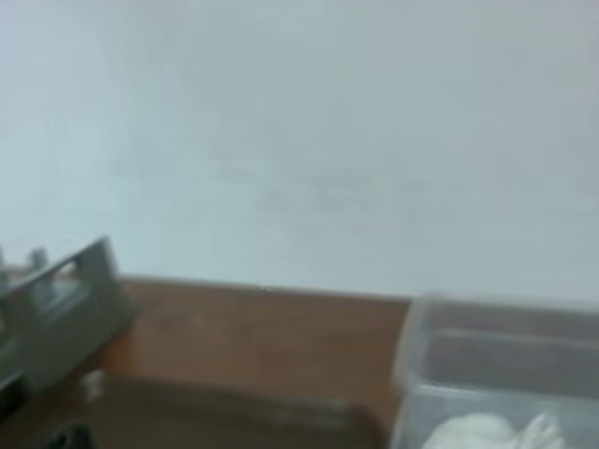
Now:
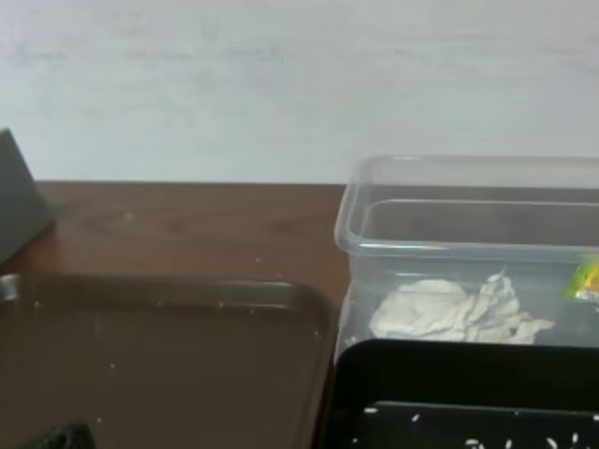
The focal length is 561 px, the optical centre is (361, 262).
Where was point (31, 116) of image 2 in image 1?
[122, 220]
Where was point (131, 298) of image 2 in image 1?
[201, 404]
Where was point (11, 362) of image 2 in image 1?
out of view
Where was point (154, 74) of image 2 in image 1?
[233, 191]
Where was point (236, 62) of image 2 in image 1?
[308, 185]
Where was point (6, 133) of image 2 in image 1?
[104, 240]
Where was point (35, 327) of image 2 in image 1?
[114, 426]
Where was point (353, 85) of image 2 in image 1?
[413, 210]
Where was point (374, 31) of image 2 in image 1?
[434, 165]
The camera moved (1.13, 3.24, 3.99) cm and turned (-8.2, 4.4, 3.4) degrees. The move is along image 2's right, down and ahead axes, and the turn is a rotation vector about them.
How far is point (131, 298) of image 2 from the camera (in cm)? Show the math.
In image 1: (201, 404)
Lens distortion: small
With the camera's turn undone = (201, 404) rotated by (8.2, -4.4, -3.4) degrees = (165, 334)
Shift in y = 334 - 298 = 36 px
Pixels from centre = 334 - 262 = 72 px
Depth = (focal length * move down - pixels from centre * move ahead) / shift = (561 * 3.24 - 72 * 3.99) / 36 = (1817.64 - 287.28) / 36 = 1530.36 / 36 = 42.5 cm
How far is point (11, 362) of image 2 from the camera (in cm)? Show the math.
In image 1: out of view, so can't triangulate
Depth by eye ~ 36.9 cm
